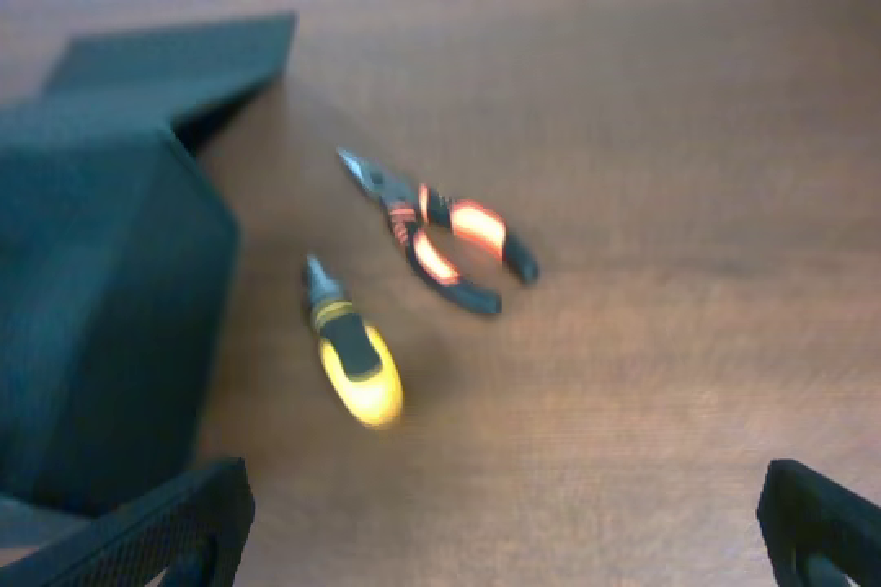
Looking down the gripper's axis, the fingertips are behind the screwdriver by 144 mm.
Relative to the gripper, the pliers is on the left.
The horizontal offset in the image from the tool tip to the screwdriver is 72 mm left.
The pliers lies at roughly 320 mm from the camera.
